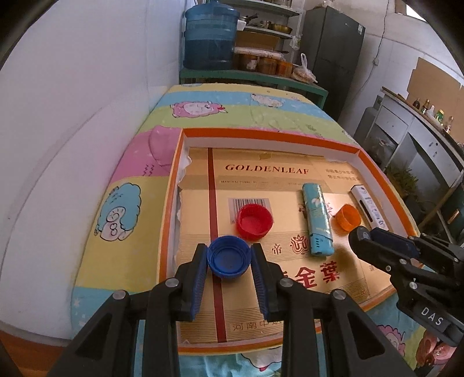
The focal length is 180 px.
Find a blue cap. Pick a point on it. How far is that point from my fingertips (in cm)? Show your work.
Where the fingertips would meet: at (229, 248), depth ≈ 13.1 cm
Blue cap: at (229, 257), depth ≈ 12.7 cm
Ahead = object depth − fingertip depth = 12.7 − 13.1 = -0.4 cm
Right of the fingertips ≈ 0.0 cm
Down from the fingertips ≈ 0.5 cm
Distance = √(ahead² + right² + down²) = √((-0.4)² + 0.0² + 0.5²) = 0.6 cm
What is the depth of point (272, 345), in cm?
7.7
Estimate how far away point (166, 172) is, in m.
0.200
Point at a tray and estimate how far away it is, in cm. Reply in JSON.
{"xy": [261, 134], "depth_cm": 22.6}
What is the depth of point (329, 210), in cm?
18.1
